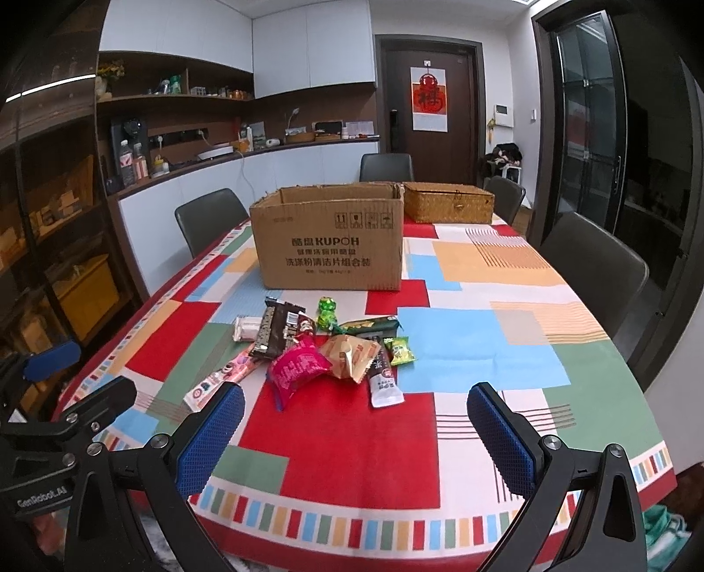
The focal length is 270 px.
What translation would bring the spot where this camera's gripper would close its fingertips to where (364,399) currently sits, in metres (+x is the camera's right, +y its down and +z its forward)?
(0.007, 0.062, 0.137)

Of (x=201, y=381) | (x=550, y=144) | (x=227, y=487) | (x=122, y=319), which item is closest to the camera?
(x=227, y=487)

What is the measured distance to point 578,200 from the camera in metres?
1.215

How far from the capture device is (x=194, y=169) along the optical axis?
111.8 centimetres

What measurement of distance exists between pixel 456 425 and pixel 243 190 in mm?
1848

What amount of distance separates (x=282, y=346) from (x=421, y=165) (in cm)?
253.4

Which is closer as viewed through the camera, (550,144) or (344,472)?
(344,472)

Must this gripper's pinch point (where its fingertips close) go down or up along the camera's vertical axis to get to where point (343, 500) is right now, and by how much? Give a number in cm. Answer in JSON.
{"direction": "down", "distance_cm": 12.3}

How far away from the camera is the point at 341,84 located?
1.624 m

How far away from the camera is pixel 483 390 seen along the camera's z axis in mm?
95

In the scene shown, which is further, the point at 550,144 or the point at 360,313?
the point at 550,144

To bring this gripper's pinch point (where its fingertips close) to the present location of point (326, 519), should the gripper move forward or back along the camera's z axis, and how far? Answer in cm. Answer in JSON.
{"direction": "forward", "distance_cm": 3.4}

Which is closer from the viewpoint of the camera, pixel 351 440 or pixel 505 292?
pixel 351 440

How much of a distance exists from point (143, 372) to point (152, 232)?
946 millimetres

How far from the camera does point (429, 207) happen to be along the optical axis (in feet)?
2.255

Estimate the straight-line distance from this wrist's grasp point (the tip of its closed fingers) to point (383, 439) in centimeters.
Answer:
13.2

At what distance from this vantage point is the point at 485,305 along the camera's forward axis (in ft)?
1.264

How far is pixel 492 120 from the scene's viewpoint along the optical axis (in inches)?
70.14

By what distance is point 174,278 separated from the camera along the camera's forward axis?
526 millimetres

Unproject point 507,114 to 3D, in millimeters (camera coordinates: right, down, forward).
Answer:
(1360, -1691, 1701)

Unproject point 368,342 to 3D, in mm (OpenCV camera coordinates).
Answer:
(13, 43, 297)

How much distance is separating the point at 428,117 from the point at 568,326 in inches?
97.35

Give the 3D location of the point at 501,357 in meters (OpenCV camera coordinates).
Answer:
(0.179, 0.067, 0.295)

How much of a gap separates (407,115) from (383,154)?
31.02 inches

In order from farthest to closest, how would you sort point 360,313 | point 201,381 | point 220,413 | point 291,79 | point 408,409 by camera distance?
point 291,79, point 360,313, point 201,381, point 408,409, point 220,413

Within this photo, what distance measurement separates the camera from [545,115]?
3.962ft

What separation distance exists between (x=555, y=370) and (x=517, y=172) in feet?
7.315
